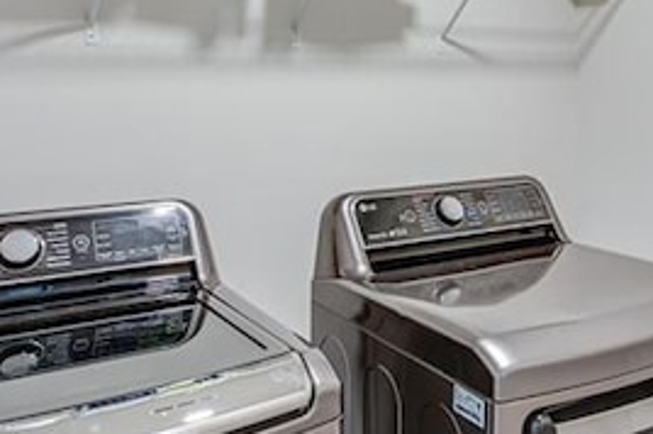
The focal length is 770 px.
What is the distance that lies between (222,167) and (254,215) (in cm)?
14

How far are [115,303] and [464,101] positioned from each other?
111cm

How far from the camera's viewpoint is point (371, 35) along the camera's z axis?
1946mm

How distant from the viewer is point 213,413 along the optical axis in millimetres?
1020

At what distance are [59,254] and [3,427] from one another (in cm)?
50

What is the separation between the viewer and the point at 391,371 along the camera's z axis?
1.45 meters

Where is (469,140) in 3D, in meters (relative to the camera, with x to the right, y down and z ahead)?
(0.40, -0.22, 2.14)

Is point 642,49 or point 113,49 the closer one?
point 113,49

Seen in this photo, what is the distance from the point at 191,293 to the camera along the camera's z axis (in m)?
1.48

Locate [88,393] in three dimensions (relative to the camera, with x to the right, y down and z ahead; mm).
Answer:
(-286, 210, 1041)

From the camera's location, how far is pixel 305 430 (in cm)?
109

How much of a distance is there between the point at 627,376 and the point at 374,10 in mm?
1110

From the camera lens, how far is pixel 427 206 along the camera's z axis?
173cm

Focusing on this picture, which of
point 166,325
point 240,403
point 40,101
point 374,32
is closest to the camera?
point 240,403

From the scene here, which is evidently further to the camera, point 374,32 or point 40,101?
point 374,32

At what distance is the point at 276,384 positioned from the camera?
1.08m

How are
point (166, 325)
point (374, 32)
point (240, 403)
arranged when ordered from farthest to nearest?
point (374, 32)
point (166, 325)
point (240, 403)

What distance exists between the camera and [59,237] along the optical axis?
1428 millimetres

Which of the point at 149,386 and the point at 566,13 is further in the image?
the point at 566,13

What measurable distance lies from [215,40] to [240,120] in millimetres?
194

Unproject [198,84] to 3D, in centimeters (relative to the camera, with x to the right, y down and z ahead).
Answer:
(-28, -30, 176)

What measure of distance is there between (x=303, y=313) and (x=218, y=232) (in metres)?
0.31

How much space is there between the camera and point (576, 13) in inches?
88.4
